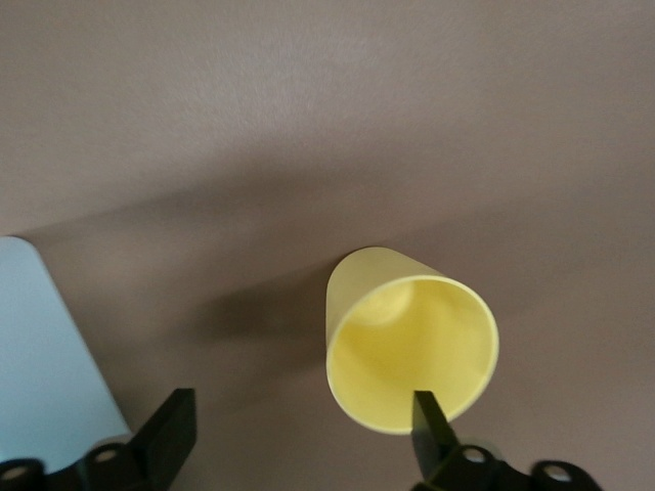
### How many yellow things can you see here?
There is one yellow thing, a cup.

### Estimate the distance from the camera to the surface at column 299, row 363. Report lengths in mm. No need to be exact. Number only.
258

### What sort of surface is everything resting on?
It's a plain, smooth-looking brownish-grey surface.

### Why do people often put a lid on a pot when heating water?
To keep heat in so it boils faster

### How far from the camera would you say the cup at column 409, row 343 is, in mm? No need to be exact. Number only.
235

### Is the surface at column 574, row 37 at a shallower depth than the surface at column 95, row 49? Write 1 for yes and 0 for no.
0

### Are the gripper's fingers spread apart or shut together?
The gripper is open, with a wide gap between its two black fingers.

